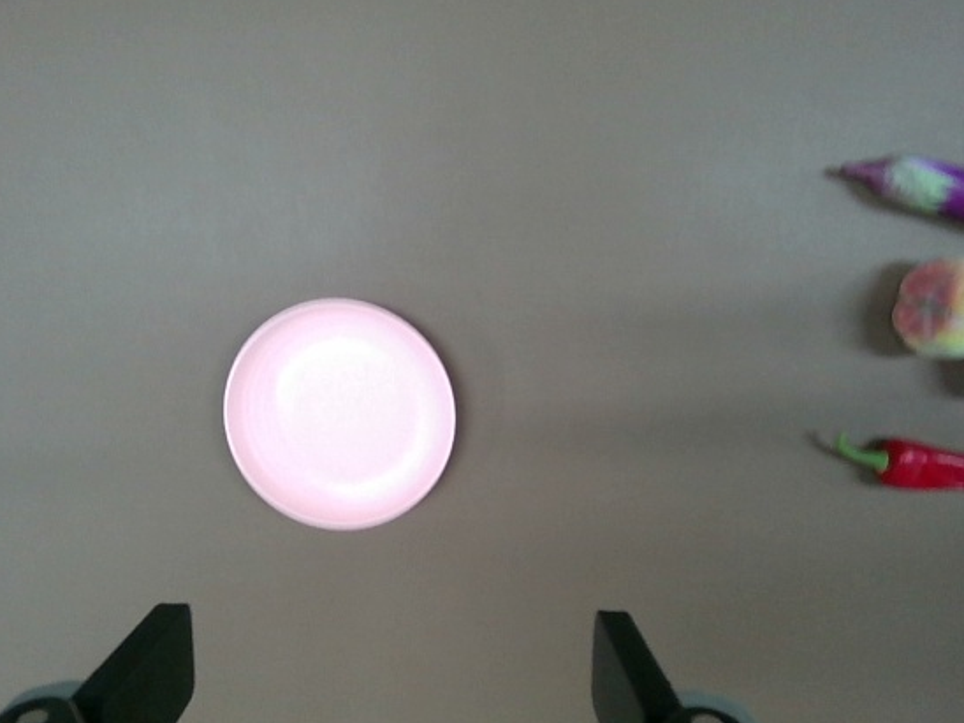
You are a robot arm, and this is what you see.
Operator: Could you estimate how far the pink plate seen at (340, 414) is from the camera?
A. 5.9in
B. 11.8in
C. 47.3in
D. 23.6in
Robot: D
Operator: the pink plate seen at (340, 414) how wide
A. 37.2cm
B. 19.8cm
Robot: B
